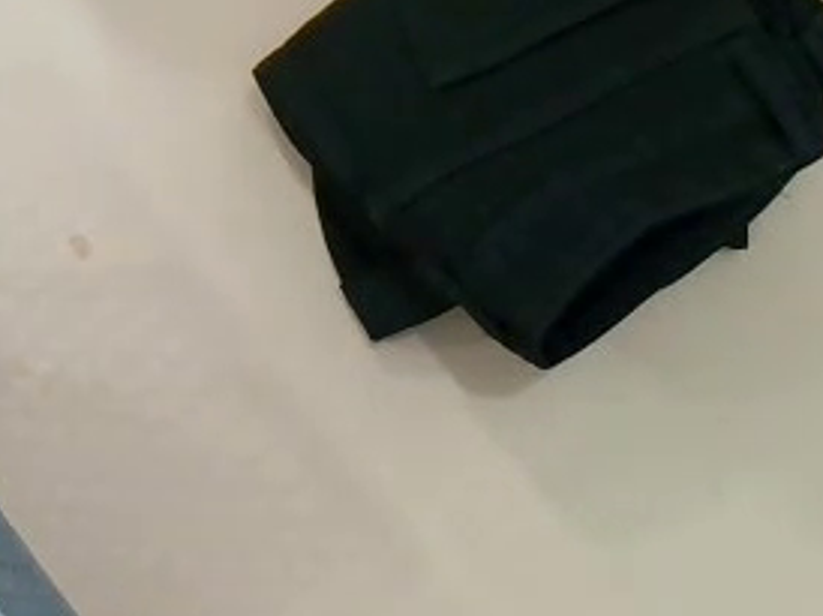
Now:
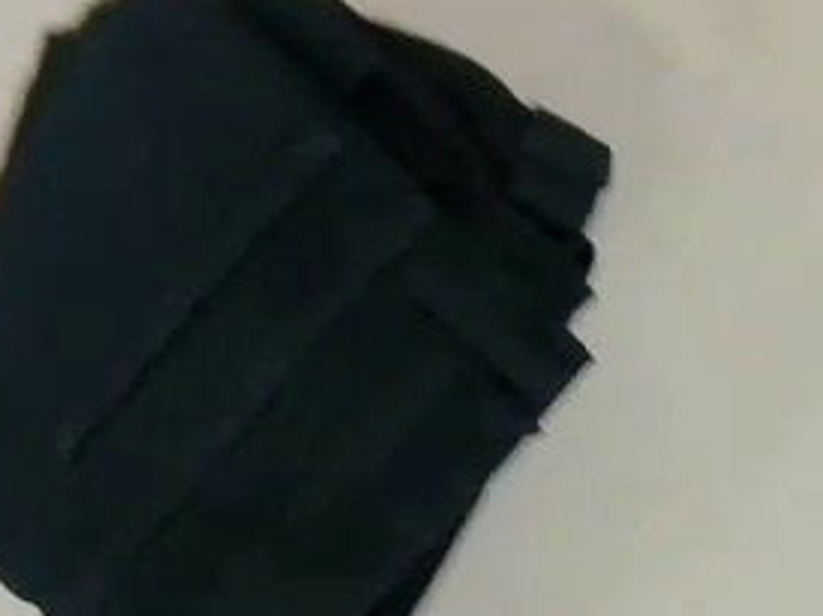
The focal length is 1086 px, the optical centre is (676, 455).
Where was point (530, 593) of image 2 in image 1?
[700, 362]
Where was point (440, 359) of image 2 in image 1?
[739, 102]
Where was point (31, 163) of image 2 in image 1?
out of view
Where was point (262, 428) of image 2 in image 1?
[600, 106]
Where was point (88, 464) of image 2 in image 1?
[451, 97]
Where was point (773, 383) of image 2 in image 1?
out of view
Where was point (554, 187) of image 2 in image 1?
out of view
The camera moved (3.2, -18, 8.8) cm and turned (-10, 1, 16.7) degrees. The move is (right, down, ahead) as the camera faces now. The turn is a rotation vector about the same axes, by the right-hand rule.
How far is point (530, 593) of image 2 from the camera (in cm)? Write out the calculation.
Match in image 1: (700, 362)
Lens distortion: small
Corrected for the turn = (700, 362) rotated by (10, -1, -16.7) degrees = (625, 169)
Disparity in y = 169 - 593 = -424 px
Pixels from centre = 169 - 455 = -286 px
Depth = (focal length * move down - pixels from centre * move ahead) / disparity = (1086 * (-18) - (-286) * 8.8) / (-424) = (-19548 - (-2516.8)) / (-424) = -17031.2 / (-424) = 40.2 cm
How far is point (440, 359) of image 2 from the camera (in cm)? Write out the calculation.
Match in image 1: (739, 102)
Lens distortion: too large to triangulate
Depth ≈ 29.1 cm
